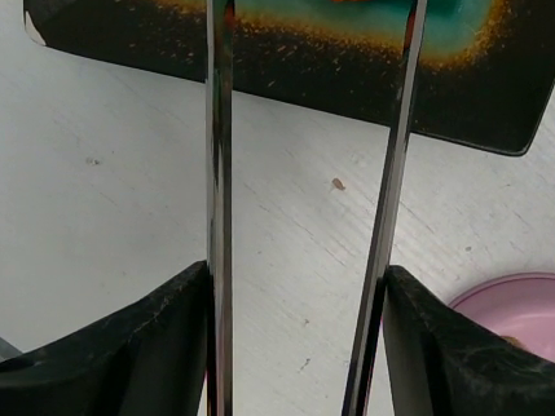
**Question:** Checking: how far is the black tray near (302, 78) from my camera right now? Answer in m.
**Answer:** Depth: 0.202 metres.

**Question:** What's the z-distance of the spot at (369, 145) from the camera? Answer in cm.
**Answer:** Its depth is about 23.1 centimetres.

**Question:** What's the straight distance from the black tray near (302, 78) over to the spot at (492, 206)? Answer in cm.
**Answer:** ~10.8 centimetres

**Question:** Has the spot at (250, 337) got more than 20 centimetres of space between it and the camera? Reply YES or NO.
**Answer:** YES

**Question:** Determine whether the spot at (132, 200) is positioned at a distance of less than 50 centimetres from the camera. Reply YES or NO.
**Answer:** YES

